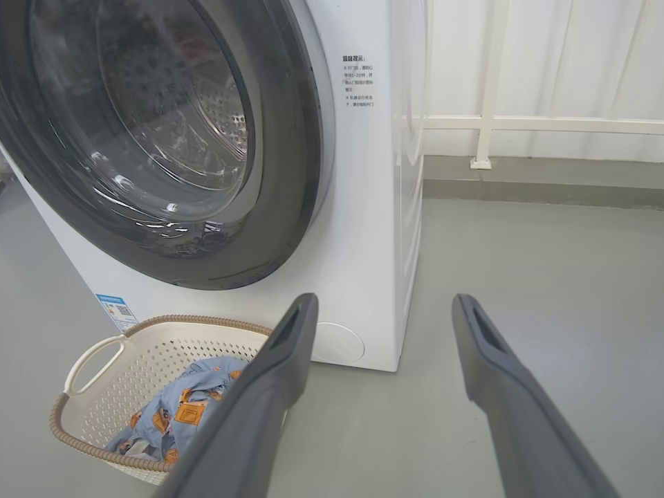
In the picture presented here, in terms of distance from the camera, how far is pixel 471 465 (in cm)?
44.2

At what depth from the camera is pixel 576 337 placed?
0.58m

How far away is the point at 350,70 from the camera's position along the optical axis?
318 mm

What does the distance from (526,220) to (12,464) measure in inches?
47.19

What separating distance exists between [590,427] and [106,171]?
0.78m

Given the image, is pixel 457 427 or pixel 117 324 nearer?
pixel 457 427

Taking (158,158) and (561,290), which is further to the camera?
(561,290)

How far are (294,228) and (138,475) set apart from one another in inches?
14.19

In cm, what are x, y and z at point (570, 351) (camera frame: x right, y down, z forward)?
(42.6, 18.5, 56.0)

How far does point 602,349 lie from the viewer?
0.55 metres

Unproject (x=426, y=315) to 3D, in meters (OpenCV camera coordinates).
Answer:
(0.194, 0.138, 0.685)

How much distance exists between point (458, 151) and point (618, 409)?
910 mm

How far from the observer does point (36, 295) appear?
36.50 inches

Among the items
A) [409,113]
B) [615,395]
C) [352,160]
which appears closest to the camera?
[352,160]

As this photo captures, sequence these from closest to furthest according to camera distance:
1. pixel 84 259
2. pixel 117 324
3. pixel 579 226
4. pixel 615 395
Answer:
pixel 615 395, pixel 84 259, pixel 117 324, pixel 579 226

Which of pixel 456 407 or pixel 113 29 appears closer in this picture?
pixel 113 29

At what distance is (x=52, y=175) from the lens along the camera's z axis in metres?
0.49

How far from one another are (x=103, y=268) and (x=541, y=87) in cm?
119.7

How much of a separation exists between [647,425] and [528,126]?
849 millimetres

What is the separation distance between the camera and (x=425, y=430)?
1.622 ft

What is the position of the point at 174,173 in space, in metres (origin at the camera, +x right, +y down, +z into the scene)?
(-0.221, -0.107, 0.510)

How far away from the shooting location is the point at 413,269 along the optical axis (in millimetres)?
695

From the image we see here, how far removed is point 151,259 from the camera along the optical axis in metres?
0.51
